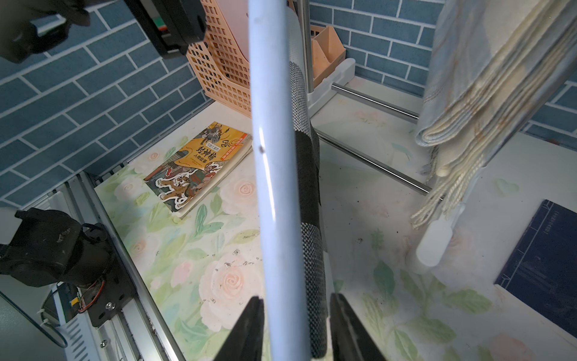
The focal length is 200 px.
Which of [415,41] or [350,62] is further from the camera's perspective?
[350,62]

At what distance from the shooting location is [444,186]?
0.27 m

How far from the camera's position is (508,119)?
182 mm

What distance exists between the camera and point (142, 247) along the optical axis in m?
0.40

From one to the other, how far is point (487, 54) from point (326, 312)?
0.23m

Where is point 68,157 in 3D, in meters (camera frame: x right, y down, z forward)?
(-0.561, -0.070, 0.509)

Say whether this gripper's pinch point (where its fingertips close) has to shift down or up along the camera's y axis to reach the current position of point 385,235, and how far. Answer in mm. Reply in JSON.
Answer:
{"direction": "down", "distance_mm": 27}

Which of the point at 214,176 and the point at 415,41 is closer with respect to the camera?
the point at 214,176

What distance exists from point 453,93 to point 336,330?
0.25m

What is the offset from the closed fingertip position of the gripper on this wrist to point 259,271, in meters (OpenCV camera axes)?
(-0.055, 0.083, 0.251)

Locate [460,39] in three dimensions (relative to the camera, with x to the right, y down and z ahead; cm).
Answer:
(20.0, -16.3, 23.9)

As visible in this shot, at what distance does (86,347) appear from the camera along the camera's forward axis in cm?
32.3

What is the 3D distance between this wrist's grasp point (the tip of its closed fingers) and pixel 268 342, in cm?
25.5

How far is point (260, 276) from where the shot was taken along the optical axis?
1.121 ft

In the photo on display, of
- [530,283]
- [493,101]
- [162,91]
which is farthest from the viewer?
[162,91]

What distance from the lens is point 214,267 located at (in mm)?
361

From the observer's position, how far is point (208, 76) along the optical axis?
564mm

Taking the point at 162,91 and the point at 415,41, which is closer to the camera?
the point at 415,41

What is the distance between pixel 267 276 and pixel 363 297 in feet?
0.98

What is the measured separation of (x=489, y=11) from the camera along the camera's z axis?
179mm

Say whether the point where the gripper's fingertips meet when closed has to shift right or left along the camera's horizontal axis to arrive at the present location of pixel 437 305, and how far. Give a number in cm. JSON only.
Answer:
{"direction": "right", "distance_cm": 21.1}

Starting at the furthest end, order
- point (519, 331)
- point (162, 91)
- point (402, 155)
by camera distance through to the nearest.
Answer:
point (162, 91)
point (402, 155)
point (519, 331)

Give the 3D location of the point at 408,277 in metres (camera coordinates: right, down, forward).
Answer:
(0.183, 0.131, 0.315)

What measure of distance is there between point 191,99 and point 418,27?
65.1 cm

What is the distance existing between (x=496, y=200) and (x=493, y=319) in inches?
7.57

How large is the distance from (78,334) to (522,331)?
665 millimetres

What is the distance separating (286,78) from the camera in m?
0.07
